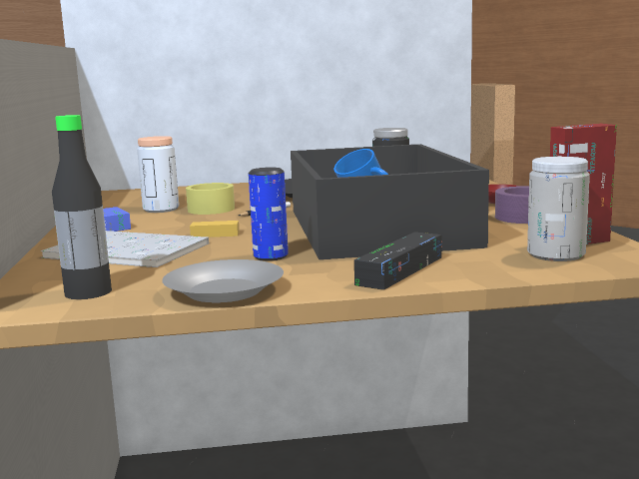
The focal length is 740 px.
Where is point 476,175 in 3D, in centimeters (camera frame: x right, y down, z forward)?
(23.4, -9.6, 109.5)

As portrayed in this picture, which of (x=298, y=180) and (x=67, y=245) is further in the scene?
(x=298, y=180)

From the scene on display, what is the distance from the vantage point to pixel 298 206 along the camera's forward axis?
1.353m

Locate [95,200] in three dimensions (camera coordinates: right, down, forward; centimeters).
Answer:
(-28.3, -5.0, 93.2)

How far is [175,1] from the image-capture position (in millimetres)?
1723

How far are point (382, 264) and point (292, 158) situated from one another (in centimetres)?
53.0

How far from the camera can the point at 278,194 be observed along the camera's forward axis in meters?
1.076

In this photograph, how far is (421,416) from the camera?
6.740ft

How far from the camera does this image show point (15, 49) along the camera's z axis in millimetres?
1214

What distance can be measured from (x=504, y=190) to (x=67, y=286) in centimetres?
77.7

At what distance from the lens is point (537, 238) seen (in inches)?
40.97

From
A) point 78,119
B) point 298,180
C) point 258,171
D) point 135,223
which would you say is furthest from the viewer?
point 135,223

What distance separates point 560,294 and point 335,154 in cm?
60.9

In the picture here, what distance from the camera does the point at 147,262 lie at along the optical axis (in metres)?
1.091

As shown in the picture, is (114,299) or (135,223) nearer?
(114,299)

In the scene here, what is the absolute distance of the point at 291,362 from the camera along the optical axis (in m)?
1.966

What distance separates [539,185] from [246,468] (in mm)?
1189

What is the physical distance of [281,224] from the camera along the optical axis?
108.8 centimetres

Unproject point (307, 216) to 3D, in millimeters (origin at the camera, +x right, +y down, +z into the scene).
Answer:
(-21, -39, 1214)

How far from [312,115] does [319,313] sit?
3.279 ft

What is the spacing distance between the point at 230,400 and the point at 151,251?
93.3cm

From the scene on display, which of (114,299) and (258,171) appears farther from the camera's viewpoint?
(258,171)

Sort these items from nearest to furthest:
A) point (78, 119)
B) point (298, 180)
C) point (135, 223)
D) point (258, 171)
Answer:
point (78, 119) → point (258, 171) → point (298, 180) → point (135, 223)
